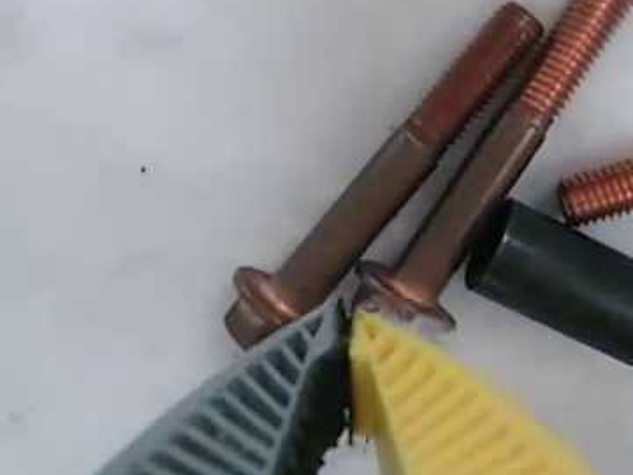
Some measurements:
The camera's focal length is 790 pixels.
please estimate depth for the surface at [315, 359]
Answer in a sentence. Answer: The surface at [315, 359] sits 11.5 centimeters from the camera.
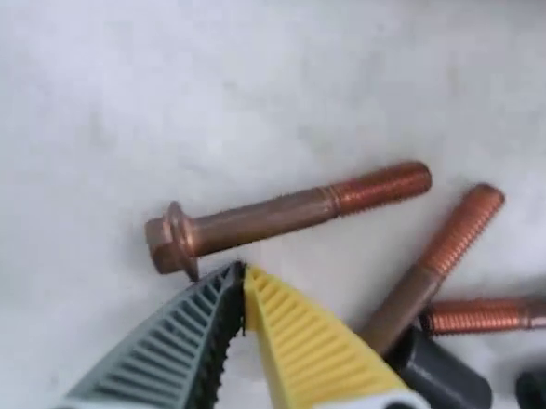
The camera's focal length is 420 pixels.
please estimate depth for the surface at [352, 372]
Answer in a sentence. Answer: The surface at [352, 372] sits 8.8 centimeters from the camera.
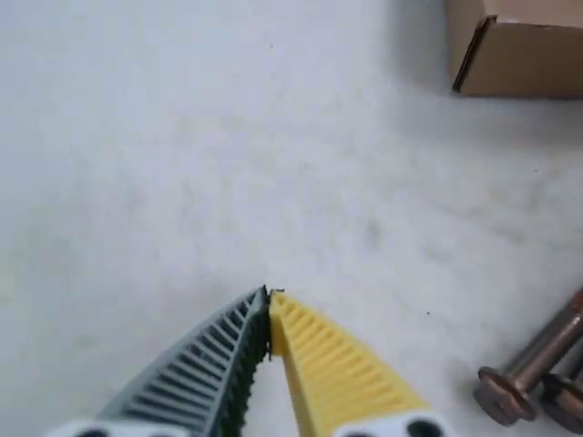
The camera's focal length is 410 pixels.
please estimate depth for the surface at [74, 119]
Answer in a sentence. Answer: The surface at [74, 119] sits 22.0 centimeters from the camera.
